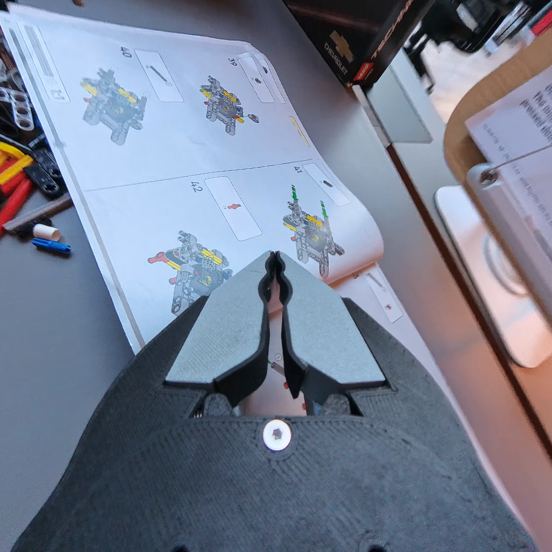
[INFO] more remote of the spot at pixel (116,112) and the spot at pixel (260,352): the spot at pixel (116,112)
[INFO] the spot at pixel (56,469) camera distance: 4.0 inches
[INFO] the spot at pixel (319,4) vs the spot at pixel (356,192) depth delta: 1.5 inches
